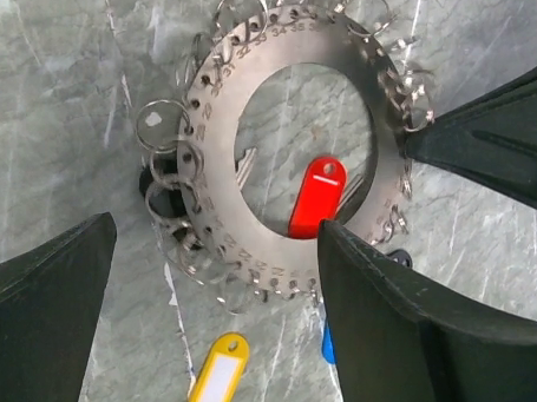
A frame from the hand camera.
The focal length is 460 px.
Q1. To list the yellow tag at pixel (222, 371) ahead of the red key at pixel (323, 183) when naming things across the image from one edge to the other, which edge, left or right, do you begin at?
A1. Left.

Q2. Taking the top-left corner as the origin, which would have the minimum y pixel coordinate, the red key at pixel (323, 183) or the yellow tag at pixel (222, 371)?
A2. The red key.

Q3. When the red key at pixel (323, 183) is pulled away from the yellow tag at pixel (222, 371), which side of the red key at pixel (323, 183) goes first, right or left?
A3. Right.

